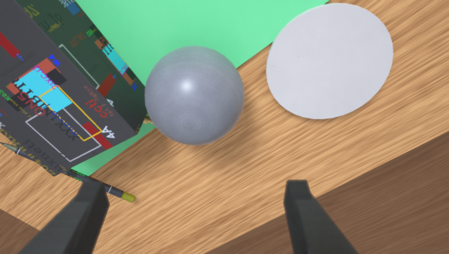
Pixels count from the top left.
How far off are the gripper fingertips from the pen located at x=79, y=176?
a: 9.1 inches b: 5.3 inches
a
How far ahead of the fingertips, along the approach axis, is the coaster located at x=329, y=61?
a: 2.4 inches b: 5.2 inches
b
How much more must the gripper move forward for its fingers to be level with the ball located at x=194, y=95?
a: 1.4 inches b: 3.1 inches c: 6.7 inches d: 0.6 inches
b
